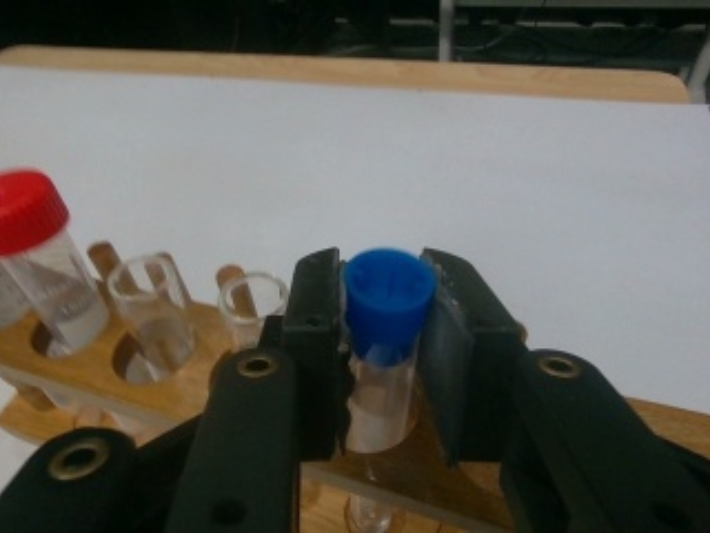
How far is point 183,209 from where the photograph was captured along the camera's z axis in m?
0.31

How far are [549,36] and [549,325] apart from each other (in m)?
2.01

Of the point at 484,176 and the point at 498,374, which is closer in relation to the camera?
the point at 498,374

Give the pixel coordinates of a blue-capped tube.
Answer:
(389, 292)

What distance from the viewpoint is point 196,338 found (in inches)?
4.99

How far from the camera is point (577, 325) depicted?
0.730 ft

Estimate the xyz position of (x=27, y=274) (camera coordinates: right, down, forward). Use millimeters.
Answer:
(-76, 2, 108)

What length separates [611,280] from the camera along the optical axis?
23.9 cm

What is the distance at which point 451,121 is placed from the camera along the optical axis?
1.165 ft

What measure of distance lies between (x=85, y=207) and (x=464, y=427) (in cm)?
32.4

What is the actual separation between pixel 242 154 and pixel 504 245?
19.8 cm

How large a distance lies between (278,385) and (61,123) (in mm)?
457

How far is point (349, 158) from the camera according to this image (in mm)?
334

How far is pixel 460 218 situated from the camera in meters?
0.28

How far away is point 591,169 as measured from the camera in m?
0.30

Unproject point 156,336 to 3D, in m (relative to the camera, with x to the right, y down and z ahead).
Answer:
(-0.048, 0.017, 0.114)

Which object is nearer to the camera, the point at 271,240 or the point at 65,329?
the point at 65,329

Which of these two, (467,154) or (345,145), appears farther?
(345,145)
